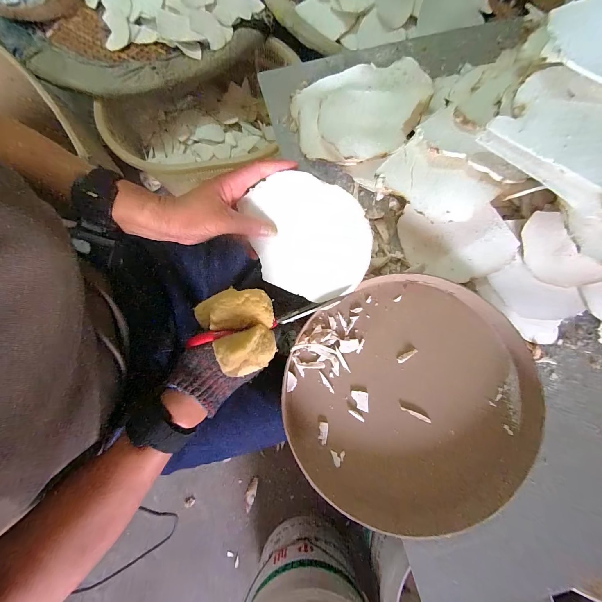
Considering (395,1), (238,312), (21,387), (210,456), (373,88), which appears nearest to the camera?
(21,387)

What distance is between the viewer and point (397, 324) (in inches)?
15.44

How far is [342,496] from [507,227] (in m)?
0.398

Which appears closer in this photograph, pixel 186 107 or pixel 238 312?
pixel 238 312

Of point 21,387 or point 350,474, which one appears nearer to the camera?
point 21,387

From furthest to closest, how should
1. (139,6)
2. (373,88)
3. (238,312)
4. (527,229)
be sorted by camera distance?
(139,6) → (373,88) → (527,229) → (238,312)

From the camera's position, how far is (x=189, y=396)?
10.79 inches

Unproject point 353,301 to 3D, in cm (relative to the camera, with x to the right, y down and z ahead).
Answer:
(7.3, 0.0, 39.9)

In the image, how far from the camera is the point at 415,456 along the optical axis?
0.365 m

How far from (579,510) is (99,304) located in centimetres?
60.1

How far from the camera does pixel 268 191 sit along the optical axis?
0.321 metres

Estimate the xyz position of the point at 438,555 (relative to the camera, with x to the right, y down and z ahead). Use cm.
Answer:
(17.0, 31.6, 35.6)

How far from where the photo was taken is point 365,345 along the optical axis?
0.392m

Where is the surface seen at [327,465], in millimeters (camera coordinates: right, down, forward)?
(34, 213, 372)

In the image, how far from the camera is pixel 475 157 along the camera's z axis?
34.3cm

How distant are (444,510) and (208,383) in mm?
311

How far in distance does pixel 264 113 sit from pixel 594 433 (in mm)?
1155

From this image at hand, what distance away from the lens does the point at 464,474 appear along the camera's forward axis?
34.9 cm

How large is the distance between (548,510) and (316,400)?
1.045 feet

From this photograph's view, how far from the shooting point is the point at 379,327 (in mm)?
394

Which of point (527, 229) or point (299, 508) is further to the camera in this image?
point (299, 508)

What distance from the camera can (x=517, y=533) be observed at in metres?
0.359

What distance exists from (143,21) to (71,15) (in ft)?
0.883
